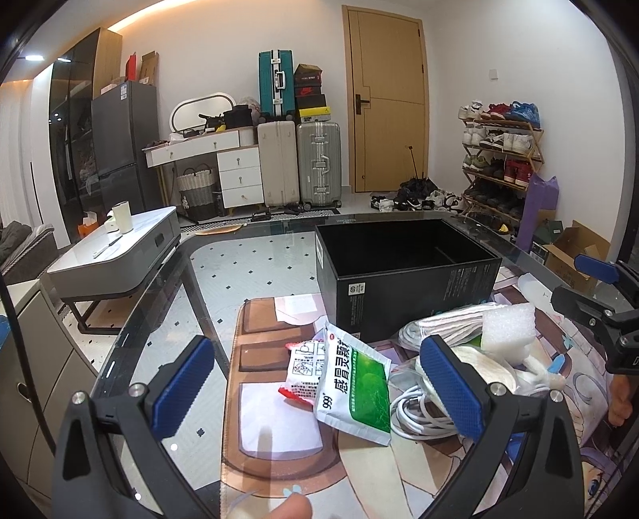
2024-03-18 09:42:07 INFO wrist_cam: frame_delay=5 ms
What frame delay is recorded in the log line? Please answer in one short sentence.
The recorded frame delay is 5 ms.

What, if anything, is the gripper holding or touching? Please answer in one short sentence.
The gripper does not appear to be holding anything.

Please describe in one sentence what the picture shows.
The picture shows a table with a printed mat, an open black box, small packets and white cables, in a room with suitcases, a wooden door and a filled shoe rack.

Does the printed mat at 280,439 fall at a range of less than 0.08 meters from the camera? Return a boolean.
False

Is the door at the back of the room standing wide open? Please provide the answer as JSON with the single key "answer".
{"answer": "no"}

